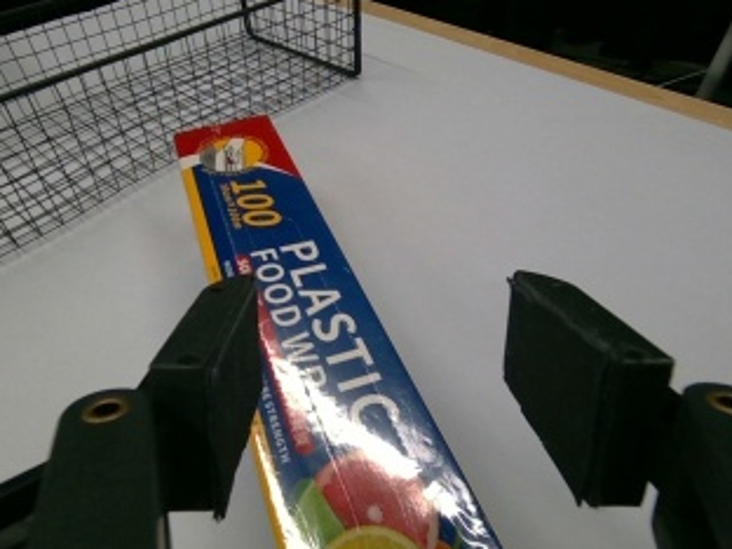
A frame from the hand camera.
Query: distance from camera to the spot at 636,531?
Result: about 18.3 cm
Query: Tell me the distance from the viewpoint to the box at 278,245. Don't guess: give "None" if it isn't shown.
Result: about 19.9 cm
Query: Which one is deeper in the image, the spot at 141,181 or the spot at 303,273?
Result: the spot at 141,181
